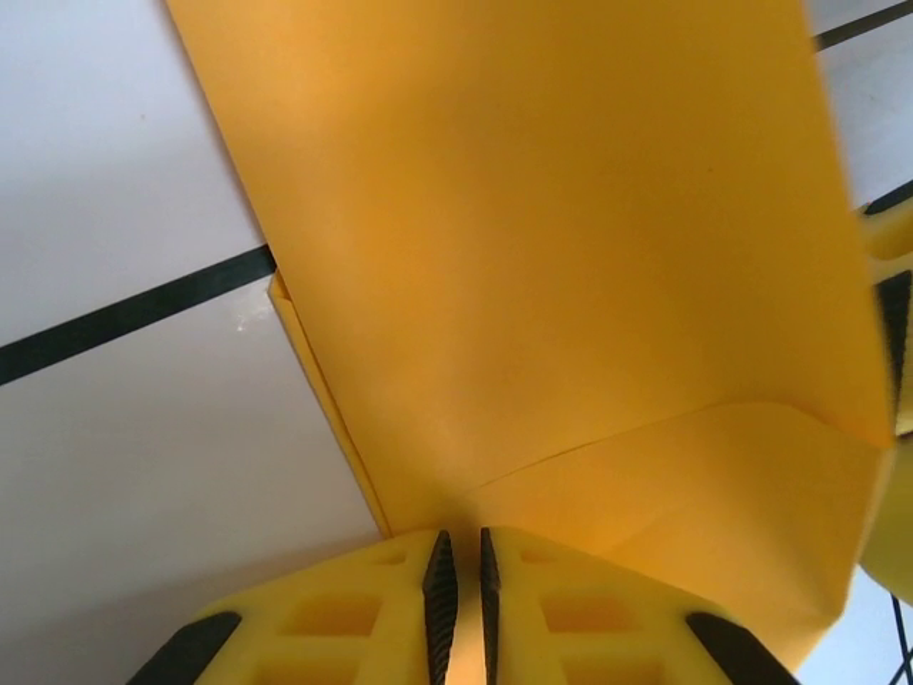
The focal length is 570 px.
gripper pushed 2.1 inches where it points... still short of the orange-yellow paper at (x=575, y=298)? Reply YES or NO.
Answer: NO
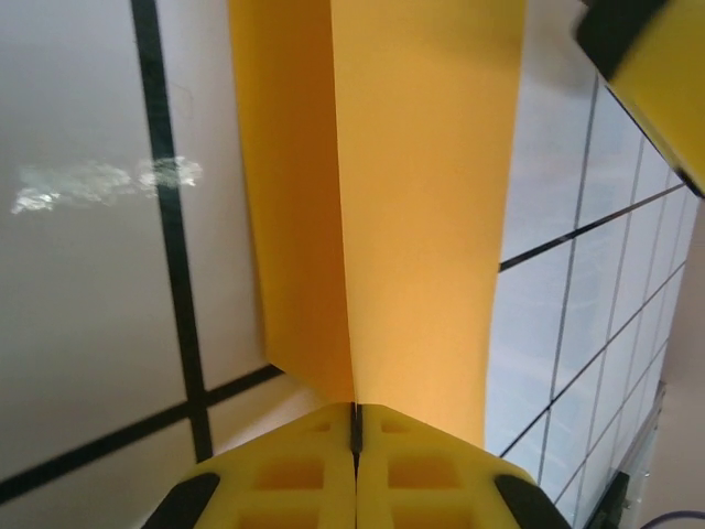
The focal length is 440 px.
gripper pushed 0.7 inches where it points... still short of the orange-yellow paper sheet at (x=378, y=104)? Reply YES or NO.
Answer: YES
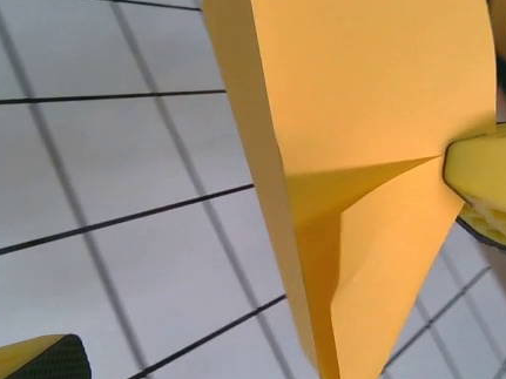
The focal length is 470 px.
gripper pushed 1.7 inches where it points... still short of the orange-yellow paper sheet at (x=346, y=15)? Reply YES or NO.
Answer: YES
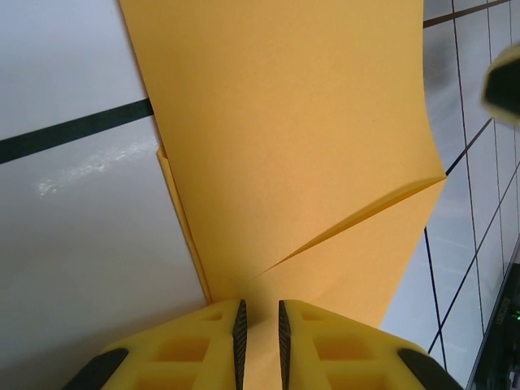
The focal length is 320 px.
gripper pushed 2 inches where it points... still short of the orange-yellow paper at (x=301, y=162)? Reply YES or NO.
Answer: NO
